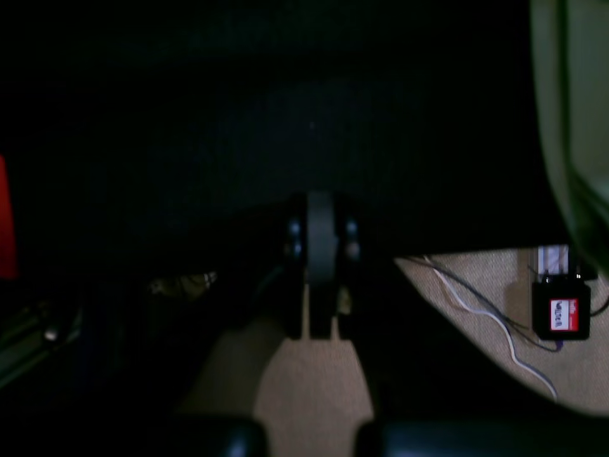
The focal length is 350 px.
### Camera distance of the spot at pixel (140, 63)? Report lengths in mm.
127 mm

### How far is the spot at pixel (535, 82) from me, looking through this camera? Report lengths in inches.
3.9 in

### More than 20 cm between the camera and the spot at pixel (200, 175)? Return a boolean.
false

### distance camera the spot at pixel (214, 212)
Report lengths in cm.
13.7 cm

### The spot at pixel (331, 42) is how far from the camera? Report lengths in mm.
110 mm

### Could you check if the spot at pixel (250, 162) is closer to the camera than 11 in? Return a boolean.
true

